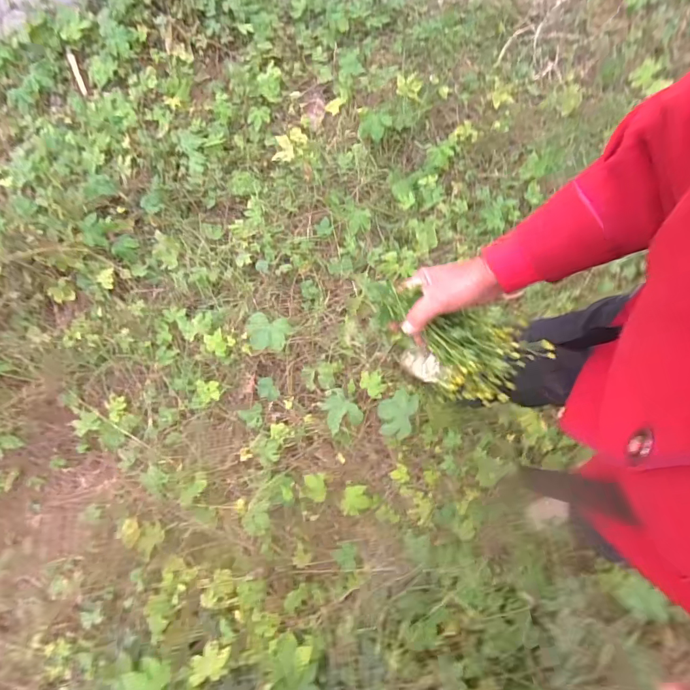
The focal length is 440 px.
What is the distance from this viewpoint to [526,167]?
1168mm

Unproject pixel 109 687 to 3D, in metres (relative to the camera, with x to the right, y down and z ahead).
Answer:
(-0.407, 0.593, 0.766)

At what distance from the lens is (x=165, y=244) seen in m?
1.203

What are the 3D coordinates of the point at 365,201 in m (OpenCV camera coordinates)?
(0.058, -0.403, 1.245)

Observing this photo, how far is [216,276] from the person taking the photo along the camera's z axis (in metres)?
1.159

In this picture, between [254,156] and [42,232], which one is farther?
[254,156]

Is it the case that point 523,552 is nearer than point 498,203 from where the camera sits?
Yes

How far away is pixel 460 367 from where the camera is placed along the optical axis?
49.9cm

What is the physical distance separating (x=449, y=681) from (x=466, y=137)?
1.351 metres

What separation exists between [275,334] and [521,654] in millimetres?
862

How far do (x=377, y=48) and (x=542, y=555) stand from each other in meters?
1.569

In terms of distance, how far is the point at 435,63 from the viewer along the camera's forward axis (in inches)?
53.85

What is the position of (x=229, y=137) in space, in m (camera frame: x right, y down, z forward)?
(-0.350, -0.630, 1.345)

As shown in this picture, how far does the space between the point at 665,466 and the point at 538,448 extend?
0.864 m

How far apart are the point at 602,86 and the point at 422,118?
0.578 meters

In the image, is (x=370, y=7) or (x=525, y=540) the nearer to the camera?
(x=525, y=540)

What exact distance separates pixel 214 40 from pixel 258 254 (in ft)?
2.634

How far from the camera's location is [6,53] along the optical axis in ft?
4.618

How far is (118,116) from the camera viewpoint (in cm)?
135.4

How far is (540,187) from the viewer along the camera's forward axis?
3.937 ft

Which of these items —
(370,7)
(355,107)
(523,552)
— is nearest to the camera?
(523,552)

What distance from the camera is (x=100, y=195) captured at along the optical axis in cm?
122.5

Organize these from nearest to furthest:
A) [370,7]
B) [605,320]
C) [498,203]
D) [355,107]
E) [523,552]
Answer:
[605,320] → [523,552] → [498,203] → [355,107] → [370,7]
